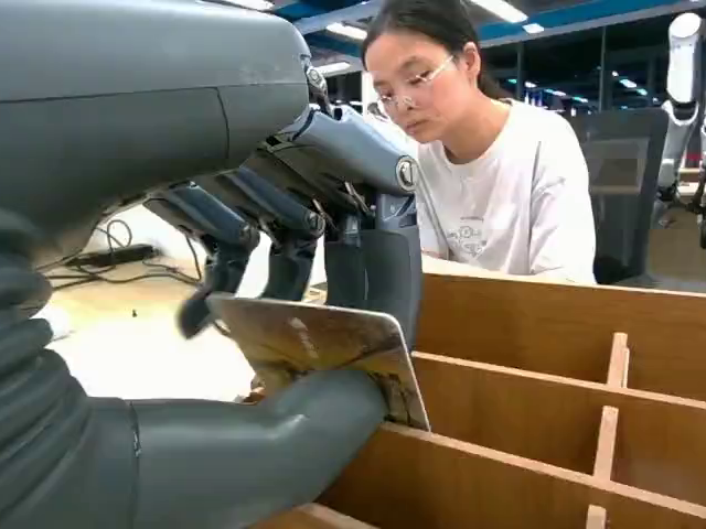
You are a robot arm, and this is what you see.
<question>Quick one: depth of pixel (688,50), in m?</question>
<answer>approximately 1.442 m</answer>
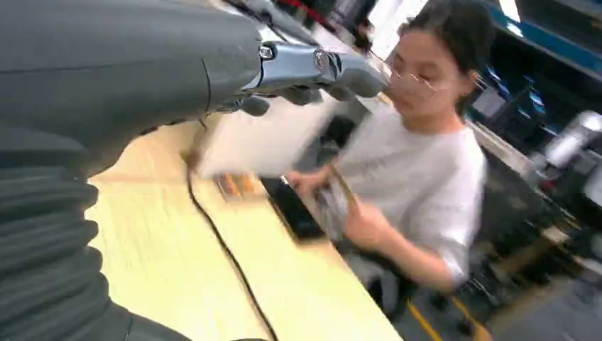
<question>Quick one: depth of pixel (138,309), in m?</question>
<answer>approximately 0.299 m</answer>
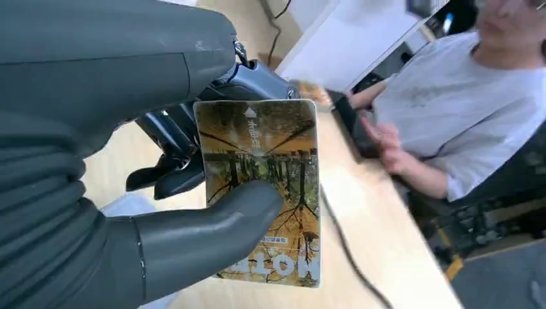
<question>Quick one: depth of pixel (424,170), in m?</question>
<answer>approximately 0.630 m</answer>
